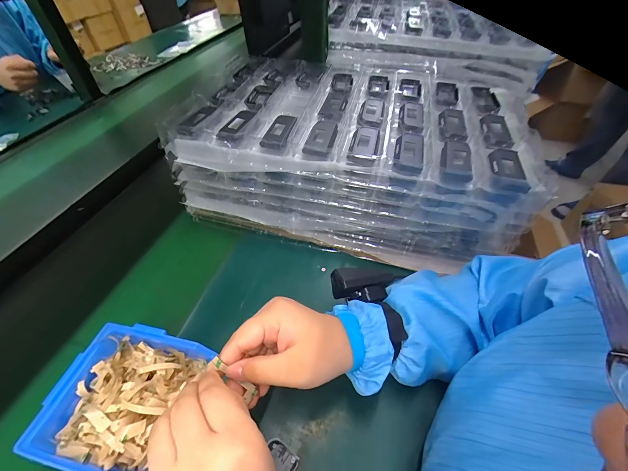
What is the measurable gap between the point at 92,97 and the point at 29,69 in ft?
0.527

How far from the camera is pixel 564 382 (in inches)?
7.81

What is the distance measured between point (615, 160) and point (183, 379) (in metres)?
1.894

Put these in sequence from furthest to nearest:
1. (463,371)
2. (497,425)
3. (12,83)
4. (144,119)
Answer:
1. (144,119)
2. (12,83)
3. (463,371)
4. (497,425)

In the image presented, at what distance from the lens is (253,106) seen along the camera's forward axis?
438 mm

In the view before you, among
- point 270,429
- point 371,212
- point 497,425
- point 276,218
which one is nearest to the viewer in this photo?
point 497,425

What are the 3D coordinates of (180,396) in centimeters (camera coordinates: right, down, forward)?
(-9.4, 11.3, 19.9)

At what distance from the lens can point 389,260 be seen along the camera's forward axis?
446 millimetres

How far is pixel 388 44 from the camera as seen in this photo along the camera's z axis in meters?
0.621

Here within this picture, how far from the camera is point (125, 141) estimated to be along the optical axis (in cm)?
92.7

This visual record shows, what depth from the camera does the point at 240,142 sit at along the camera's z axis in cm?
37.9

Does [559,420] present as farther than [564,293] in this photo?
No

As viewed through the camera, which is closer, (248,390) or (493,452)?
(493,452)

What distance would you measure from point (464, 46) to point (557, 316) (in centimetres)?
58.0

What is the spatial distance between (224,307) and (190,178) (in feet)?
0.680

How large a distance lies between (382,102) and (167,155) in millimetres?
340

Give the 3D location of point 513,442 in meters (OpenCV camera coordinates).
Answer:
(0.140, 0.146, 0.200)

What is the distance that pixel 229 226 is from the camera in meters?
0.494

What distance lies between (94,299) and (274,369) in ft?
2.215

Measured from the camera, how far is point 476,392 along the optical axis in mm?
244

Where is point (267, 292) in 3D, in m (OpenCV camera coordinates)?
(-0.072, 0.088, 0.435)

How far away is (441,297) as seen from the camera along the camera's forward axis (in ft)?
1.011
